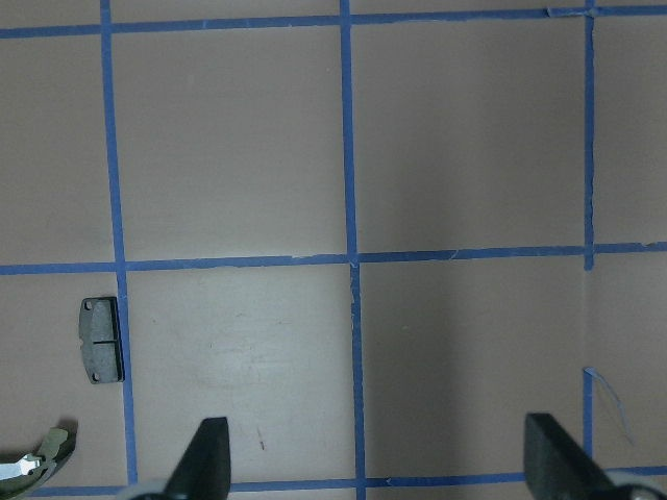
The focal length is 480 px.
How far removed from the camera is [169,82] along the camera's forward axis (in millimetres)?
486

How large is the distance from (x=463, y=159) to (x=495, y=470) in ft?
1.080

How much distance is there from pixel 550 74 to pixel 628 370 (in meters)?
0.317

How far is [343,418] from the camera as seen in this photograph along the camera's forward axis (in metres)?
0.509

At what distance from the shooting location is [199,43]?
0.483 meters

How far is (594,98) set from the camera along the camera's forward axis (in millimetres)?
487

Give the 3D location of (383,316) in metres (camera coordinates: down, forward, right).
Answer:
(0.067, 0.502, 0.049)

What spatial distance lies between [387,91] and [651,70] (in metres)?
0.268

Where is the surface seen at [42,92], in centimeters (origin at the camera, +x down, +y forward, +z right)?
(-16.1, 48.6, -29.6)

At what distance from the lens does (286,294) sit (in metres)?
0.500

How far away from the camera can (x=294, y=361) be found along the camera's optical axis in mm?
505

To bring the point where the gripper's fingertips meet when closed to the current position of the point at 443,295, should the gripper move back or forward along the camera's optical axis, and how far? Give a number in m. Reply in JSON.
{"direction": "forward", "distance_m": 0.340}

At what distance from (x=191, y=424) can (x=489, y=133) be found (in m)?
0.432

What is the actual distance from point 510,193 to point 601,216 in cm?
9.8

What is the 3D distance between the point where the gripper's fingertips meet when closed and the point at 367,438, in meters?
0.377

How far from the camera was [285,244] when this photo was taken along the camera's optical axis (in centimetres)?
49.7

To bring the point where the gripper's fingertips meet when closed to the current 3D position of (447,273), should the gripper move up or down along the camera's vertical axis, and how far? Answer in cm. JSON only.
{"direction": "up", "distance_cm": 3.5}

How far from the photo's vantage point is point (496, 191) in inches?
19.44

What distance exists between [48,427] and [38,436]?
0.016 meters

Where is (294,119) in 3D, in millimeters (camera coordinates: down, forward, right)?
(-134, 488, -42)

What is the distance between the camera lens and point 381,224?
0.496 metres

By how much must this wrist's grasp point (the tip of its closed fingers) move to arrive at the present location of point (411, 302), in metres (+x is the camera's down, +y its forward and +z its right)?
(-0.005, 0.341, 0.065)
